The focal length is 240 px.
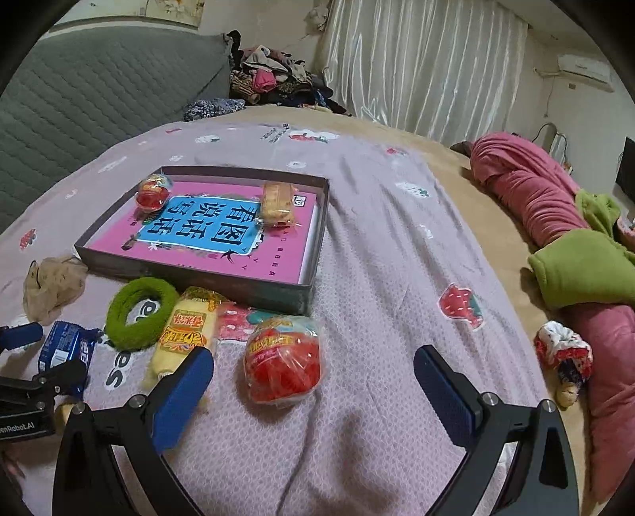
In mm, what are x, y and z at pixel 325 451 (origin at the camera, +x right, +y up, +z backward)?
(6, -106, -121)

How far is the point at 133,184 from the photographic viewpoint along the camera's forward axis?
340mm

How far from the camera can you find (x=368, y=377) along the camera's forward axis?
6.51 inches

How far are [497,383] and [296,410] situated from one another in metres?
0.181

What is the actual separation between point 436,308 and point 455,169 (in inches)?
31.54

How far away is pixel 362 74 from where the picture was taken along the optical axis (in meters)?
1.658

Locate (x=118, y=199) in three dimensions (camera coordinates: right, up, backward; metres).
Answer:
(-0.291, 0.115, -0.261)

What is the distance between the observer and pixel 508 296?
0.893 feet

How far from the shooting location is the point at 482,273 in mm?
285

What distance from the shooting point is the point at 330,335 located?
190mm

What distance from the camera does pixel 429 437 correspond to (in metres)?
0.131

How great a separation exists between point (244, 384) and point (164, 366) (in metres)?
0.056

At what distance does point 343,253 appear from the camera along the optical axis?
0.271 m

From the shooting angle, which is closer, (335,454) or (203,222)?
(335,454)

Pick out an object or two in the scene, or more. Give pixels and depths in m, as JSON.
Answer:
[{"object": "red wrapped snack", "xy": [283, 362], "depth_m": 0.122}]

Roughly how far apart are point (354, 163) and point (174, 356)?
0.482m

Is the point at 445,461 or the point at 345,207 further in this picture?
the point at 345,207

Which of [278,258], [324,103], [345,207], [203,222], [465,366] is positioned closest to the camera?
[465,366]
